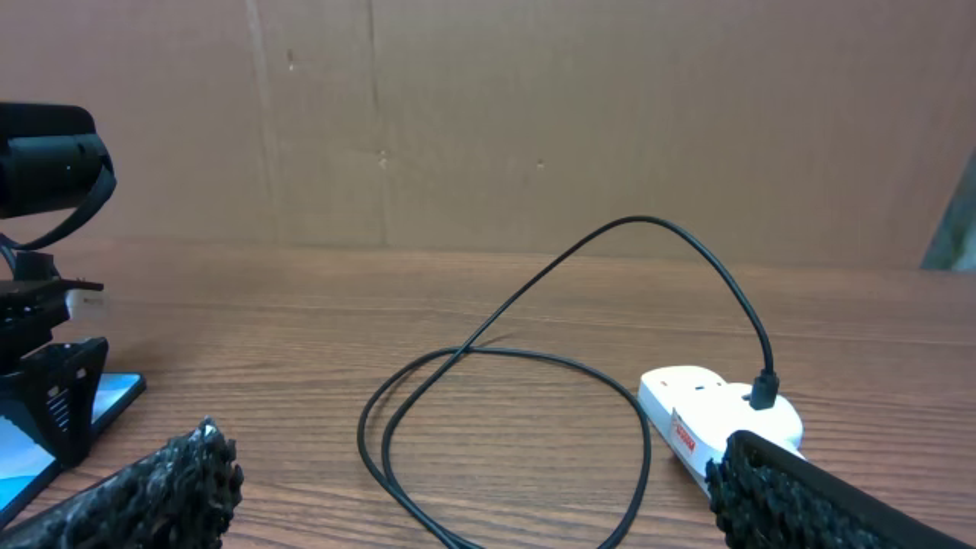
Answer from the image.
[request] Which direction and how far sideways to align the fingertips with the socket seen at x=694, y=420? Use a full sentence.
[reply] The lateral move that lines the hand up with the socket seen at x=694, y=420 is 122 mm right.
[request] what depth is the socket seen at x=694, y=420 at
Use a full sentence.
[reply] From the look of it, the socket seen at x=694, y=420 is 288 mm from the camera.
